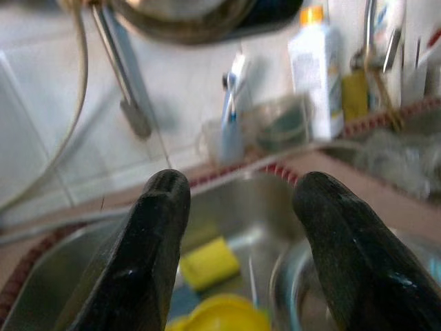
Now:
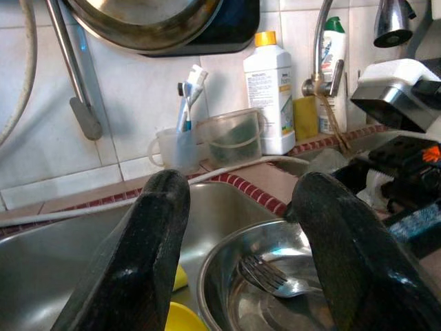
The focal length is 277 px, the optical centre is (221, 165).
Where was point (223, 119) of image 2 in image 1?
[268, 108]
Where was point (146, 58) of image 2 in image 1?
[186, 50]
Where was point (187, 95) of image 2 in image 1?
[231, 88]
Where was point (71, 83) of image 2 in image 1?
[118, 84]
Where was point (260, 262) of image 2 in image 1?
hidden
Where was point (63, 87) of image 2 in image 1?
[111, 88]
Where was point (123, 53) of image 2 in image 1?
[164, 47]
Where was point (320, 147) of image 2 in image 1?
[370, 128]
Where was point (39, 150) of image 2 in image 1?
[95, 149]
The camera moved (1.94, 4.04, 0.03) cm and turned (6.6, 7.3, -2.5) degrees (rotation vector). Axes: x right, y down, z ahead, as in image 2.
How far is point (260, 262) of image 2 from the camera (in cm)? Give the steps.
In image 1: hidden, so can't triangulate
Depth by eye ≈ 24.2 cm
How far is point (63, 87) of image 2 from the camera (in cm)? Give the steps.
In image 1: (111, 88)
Lens distortion: small
Without the rotation = (111, 88) rotated by (-6.6, -7.3, 2.5) degrees = (74, 112)
Shift in y = 112 - 87 = 25 px
Pixels from centre = 112 - 165 = -53 px
Depth = (focal length · move down - pixels from centre · move ahead) / shift = (277 · 4.04 - (-53) · 0.03) / 25 = (1119.08 - (-1.59)) / 25 = 1120.67 / 25 = 44.8 cm
